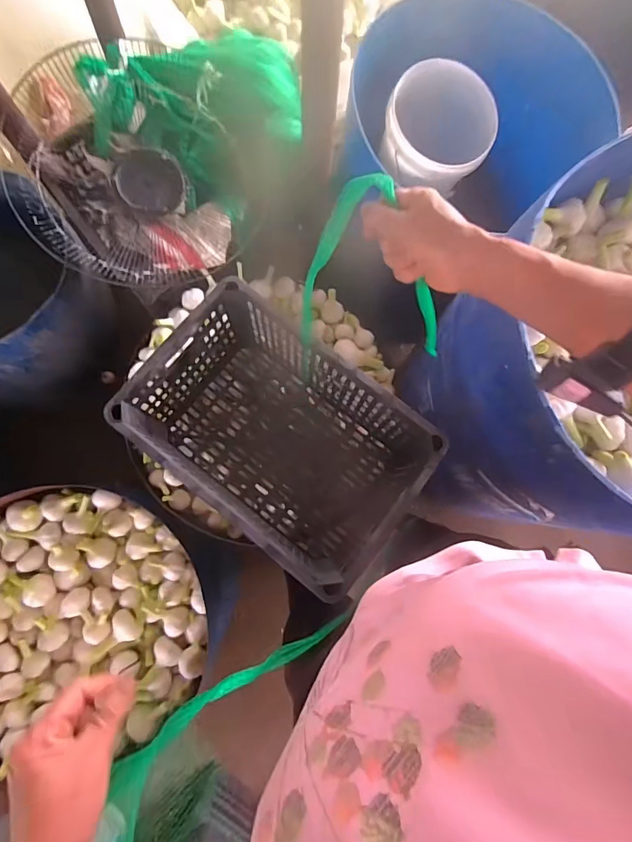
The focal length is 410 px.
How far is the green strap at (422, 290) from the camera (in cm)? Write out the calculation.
Edge pixels: (354, 178), (433, 355)
Actual span ≈ 25.3 cm
Apparent span = √((433 − 354)² + (355 − 178)²) = 194 px
Depth = focal length × actual span ÷ apparent span = 410 × 25.3 ÷ 194 = 53.5 cm
